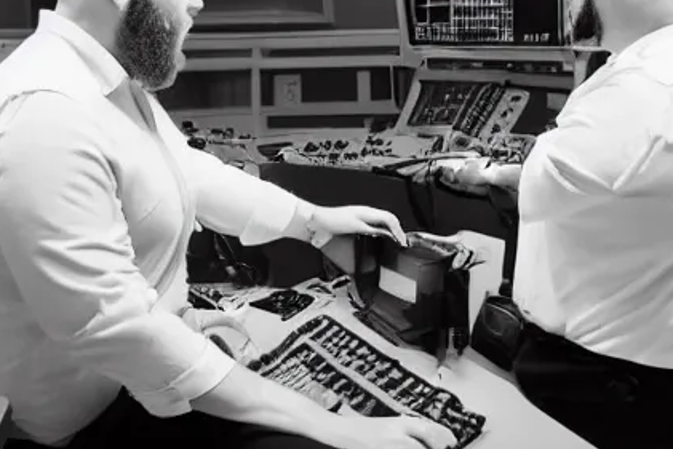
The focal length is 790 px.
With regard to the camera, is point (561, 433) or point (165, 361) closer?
point (165, 361)

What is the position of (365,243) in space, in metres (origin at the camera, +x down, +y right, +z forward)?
(0.03, 0.05, 1.45)

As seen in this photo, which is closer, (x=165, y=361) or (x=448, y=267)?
(x=165, y=361)

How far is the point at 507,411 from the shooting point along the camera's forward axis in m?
1.22

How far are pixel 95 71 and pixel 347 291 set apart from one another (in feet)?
2.33

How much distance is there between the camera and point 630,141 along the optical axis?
1.40m

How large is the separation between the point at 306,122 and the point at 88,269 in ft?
9.56

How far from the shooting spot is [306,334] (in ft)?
4.50

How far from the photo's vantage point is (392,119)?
366cm

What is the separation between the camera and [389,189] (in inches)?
113

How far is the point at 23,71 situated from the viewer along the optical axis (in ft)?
3.28

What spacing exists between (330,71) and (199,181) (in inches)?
89.7

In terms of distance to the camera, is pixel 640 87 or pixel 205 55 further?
pixel 205 55

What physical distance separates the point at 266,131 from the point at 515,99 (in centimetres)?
118

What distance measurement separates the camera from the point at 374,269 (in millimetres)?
1453

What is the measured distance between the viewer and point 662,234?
1.44 m

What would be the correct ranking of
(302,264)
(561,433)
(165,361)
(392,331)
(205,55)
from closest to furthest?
(165,361), (561,433), (392,331), (302,264), (205,55)

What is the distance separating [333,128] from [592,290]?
2302mm

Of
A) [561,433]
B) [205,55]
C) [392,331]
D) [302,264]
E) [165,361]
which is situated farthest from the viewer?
[205,55]

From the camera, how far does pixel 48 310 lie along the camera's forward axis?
36.3 inches

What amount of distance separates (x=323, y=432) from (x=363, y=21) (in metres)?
3.36

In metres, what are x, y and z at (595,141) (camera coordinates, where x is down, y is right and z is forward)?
(-0.15, 0.45, 1.43)

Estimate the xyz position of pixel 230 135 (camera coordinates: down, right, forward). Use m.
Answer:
(-0.42, -0.49, 3.65)
